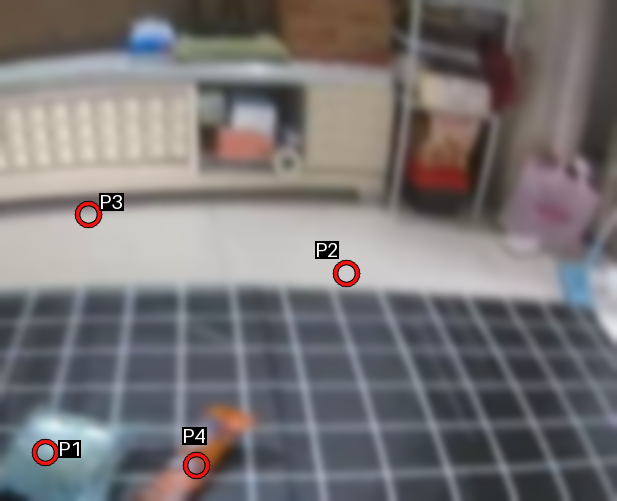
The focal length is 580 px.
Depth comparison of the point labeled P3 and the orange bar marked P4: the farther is the point labeled P3.
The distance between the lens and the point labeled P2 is 1.45 m.
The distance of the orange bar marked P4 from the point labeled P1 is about 0.10 m.
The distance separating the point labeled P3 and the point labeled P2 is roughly 0.74 m.
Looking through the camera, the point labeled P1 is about 0.31 m away.
